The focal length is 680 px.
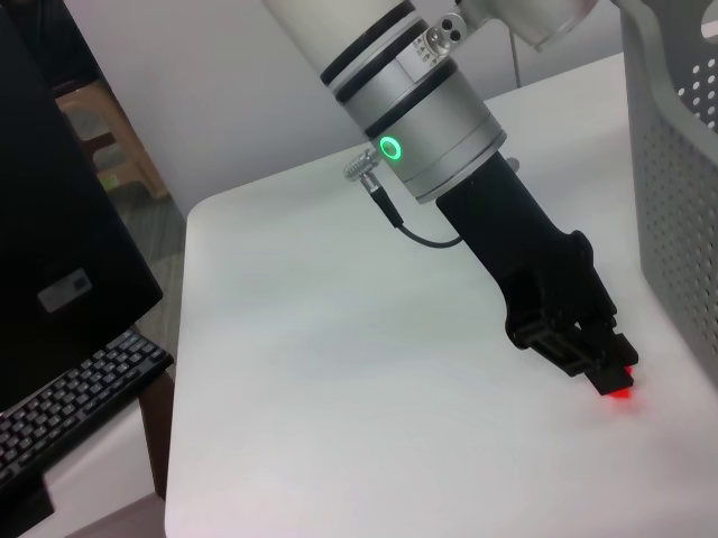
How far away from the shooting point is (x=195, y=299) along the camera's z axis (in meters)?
0.566

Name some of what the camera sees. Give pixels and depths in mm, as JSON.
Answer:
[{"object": "keyboard", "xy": [67, 405], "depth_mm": 790}, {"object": "black monitor", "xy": [56, 235], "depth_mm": 653}]

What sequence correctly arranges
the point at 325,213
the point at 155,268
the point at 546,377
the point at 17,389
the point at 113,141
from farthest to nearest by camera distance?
the point at 113,141, the point at 155,268, the point at 17,389, the point at 325,213, the point at 546,377

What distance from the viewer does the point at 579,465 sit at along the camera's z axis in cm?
35.6

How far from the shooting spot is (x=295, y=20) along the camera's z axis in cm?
30.8

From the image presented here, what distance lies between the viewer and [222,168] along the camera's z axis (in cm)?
72.3

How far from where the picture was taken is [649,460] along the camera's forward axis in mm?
348

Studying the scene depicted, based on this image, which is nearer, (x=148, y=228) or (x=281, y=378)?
(x=281, y=378)

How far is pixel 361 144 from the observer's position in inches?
28.20

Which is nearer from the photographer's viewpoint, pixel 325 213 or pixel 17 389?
pixel 325 213

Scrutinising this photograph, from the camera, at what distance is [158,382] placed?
2.650ft

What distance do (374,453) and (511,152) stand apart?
315mm

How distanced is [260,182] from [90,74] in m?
1.674

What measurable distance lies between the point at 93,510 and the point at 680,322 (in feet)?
1.927

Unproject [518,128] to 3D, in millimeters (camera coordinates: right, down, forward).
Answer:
(140, -132, 624)

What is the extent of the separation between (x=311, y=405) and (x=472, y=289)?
0.454 feet

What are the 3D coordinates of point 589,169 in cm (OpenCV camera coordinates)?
(17.8, -8.2, 54.5)

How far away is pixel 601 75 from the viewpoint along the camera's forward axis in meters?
0.654
